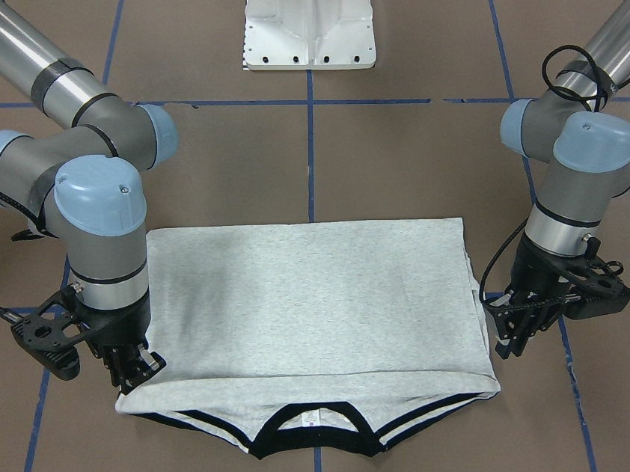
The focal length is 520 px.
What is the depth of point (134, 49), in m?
1.026
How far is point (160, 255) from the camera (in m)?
0.846
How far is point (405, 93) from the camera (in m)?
1.018
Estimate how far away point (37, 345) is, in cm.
51.0
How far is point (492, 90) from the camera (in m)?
1.034
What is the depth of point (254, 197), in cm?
91.3
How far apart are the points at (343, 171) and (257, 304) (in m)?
0.287
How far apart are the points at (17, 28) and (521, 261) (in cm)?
67.7
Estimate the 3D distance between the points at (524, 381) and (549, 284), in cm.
24.9
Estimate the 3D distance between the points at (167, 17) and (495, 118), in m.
0.703
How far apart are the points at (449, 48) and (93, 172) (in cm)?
81.0
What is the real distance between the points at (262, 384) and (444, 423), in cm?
27.3
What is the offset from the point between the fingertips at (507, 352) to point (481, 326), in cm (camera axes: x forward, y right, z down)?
9.1, -1.3, -2.0
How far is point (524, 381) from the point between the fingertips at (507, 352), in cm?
11.2
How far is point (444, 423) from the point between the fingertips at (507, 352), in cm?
14.7
